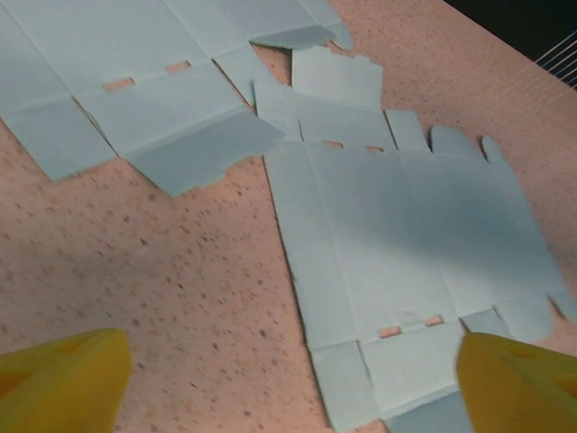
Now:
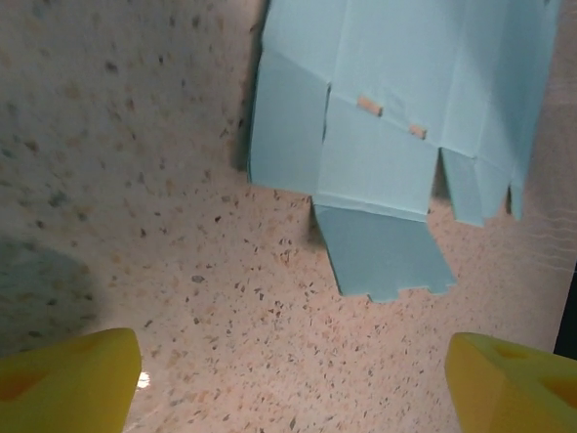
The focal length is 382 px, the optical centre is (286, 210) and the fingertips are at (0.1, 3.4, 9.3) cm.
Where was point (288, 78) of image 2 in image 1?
[331, 358]
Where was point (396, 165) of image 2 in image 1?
[431, 355]
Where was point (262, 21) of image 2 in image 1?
[303, 336]
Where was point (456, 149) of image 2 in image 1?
[474, 310]
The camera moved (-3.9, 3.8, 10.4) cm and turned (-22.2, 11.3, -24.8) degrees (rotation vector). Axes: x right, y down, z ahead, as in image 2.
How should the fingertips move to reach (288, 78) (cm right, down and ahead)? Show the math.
Same point in image 1: (331, 358)
Lens distortion: small
With the camera's turn undone = (331, 358) rotated by (22.2, -11.3, 24.8) degrees = (225, 197)
Disparity in y = 197 - 78 = 119 px
Pixels from centre = 197 - 210 = -13 px
Depth = (focal length · move down - pixels from centre · move ahead) / disparity = (382 · 3.8 - (-13) · 10.4) / 119 = (1451.6 - (-135.2)) / 119 = 1586.8 / 119 = 13.3 cm
Right of the camera = (x - centre x) · depth / focal length = (288 - 286) · 13.3 / 382 = 0.1 cm
Down from the camera = (y - centre y) · depth / focal length = (78 - 210) · 13.3 / 382 = -4.6 cm
Offset = (right, down, depth) - fingertips = (0.1, -4.6, 13.3) - (0.1, 3.4, 9.3) = (0.0, -8.0, 4.0) cm
Would the fingertips close on that exact spot? no
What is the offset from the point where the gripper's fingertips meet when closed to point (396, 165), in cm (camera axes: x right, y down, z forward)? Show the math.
Same point in image 1: (431, 355)
Lens distortion: small
With the camera's turn undone = (431, 355) rotated by (22.2, -11.3, 24.8) degrees = (308, 228)
Disparity in x = 308 - 396 = -88 px
Pixels from centre = 308 - 286 = 22 px
Depth = (focal length · move right - pixels from centre · move ahead) / disparity = (382 · (-3.9) - 22 · 10.4) / (-88) = (-1489.8 - 228.8) / (-88) = -1718.6 / (-88) = 19.5 cm
Right of the camera = (x - centre x) · depth / focal length = (396 - 286) · 19.5 / 382 = 5.6 cm
Down from the camera = (y - centre y) · depth / focal length = (165 - 210) · 19.5 / 382 = -2.3 cm
Offset = (right, down, depth) - fingertips = (5.6, -2.3, 19.5) - (0.1, 3.4, 9.3) = (5.5, -5.7, 10.2) cm
Would the fingertips close on that exact spot? no
